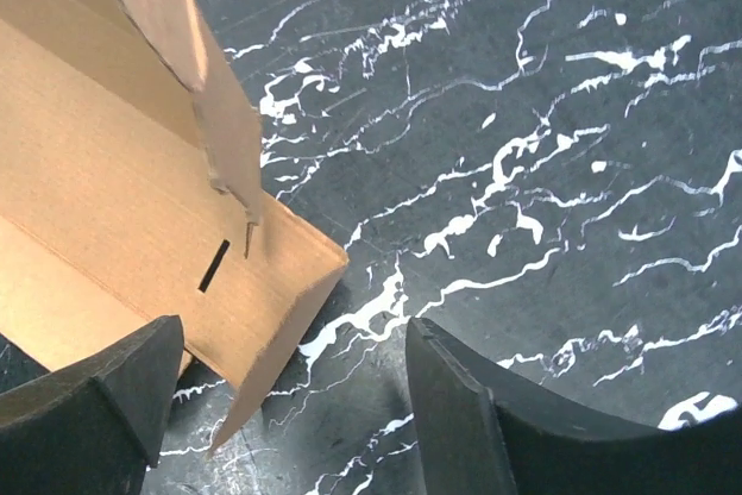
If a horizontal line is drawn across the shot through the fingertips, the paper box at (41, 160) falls above it.
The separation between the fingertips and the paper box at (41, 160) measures 0.19 meters.
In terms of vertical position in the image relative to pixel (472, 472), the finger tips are further up.
